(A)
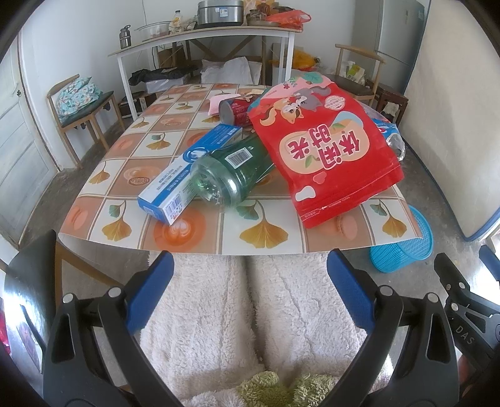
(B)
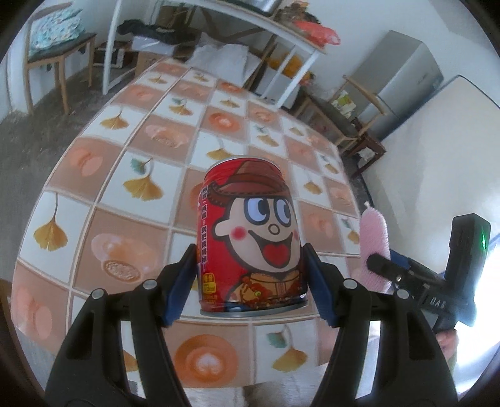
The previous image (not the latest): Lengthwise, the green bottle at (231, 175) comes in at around 10.0 centimeters.
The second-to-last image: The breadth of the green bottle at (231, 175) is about 6.1 centimeters.
